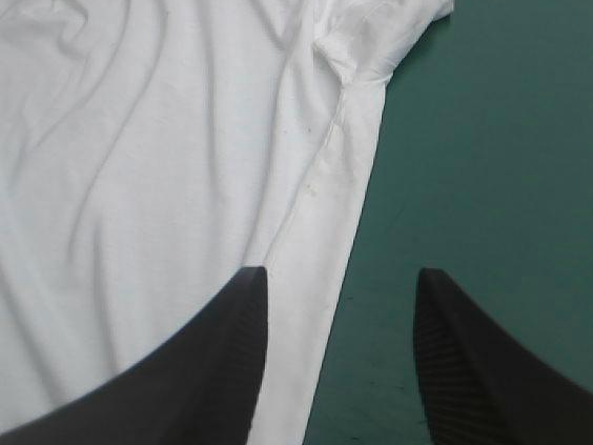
how much further forward from the gripper tips to the T-shirt @ (158, 98)
In m, please. No need to be exact. Leave out the unit. Answer: 0.37
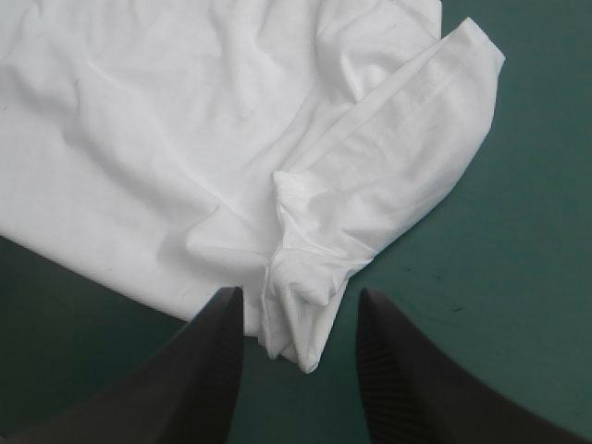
how much further forward from the gripper tips to the T-shirt @ (185, 139)
In m, please. No need to be exact. Leave out the unit. Answer: 0.25
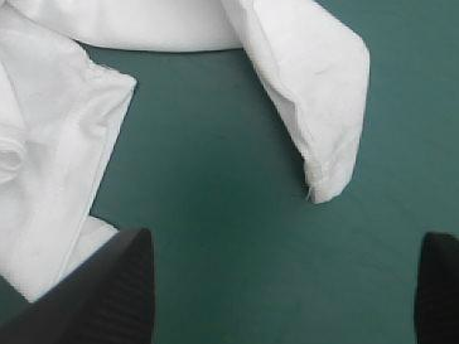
how much further forward from the gripper tips to the loose sleeve @ (312, 80)
In m, please. No need to be exact. Leave out the unit. Answer: 0.20
